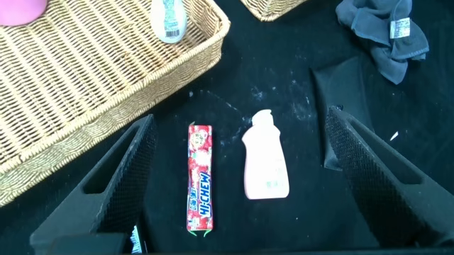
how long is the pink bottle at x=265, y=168 0.113 m.
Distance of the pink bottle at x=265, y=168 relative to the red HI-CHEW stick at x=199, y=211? 0.093 m.
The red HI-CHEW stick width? 0.026 m.
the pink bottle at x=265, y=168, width 0.046 m.
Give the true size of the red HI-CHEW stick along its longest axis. 0.125 m.
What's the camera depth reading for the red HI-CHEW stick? 0.263 m.
